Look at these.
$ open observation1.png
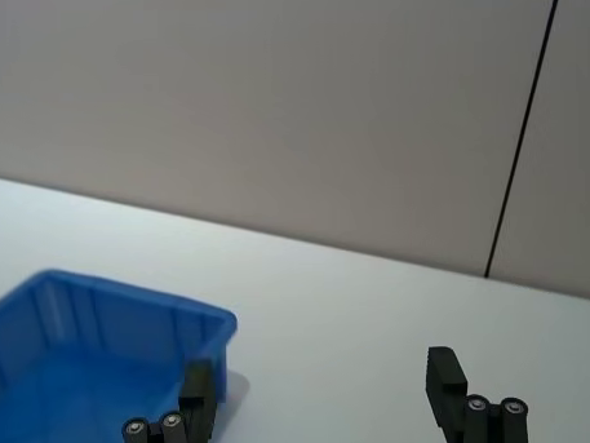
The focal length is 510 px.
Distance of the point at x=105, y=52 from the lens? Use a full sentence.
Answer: Relative to the camera, the point at x=105, y=52 sits at a depth of 0.604 metres.
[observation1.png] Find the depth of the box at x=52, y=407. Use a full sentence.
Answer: Measured from the camera, the box at x=52, y=407 is 0.377 metres away.
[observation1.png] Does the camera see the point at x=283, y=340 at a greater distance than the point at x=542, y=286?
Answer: No.
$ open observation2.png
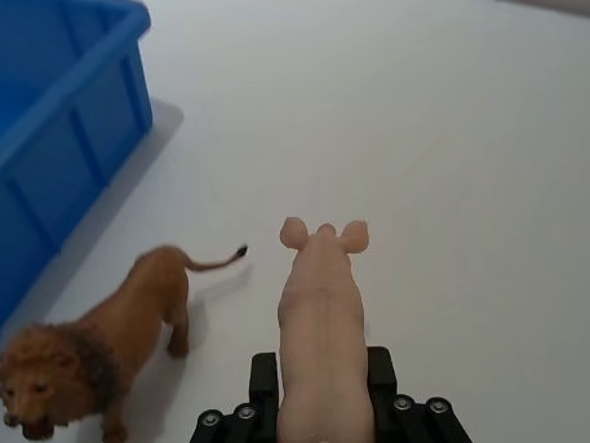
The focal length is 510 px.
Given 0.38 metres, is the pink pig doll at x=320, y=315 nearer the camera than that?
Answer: Yes.
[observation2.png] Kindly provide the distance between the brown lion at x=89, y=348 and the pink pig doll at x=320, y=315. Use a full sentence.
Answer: The distance of the brown lion at x=89, y=348 from the pink pig doll at x=320, y=315 is about 0.072 metres.
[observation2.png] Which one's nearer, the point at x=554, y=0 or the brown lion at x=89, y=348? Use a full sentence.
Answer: Comparing the point at x=554, y=0 and the brown lion at x=89, y=348, the smaller distance from the camera belongs to the brown lion at x=89, y=348.
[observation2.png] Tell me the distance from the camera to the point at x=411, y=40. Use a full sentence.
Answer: The distance between the lens and the point at x=411, y=40 is 0.385 metres.
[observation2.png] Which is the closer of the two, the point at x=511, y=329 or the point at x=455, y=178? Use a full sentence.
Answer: The nearer to the camera, of the point at x=511, y=329 and the point at x=455, y=178, is the point at x=511, y=329.
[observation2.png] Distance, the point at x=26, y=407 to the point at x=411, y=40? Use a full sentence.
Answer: The Euclidean distance from the point at x=26, y=407 to the point at x=411, y=40 measures 0.348 metres.
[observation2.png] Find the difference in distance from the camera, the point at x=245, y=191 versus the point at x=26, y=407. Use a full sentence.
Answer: Measured from the camera, the point at x=245, y=191 sits behind the point at x=26, y=407 by 0.146 metres.
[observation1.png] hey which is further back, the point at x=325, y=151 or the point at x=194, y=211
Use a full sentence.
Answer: In terms of distance to the camera, between the point at x=325, y=151 and the point at x=194, y=211 the larger belongs to the point at x=194, y=211.
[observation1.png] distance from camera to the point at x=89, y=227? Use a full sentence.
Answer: From the lens, the point at x=89, y=227 is about 0.629 metres away.
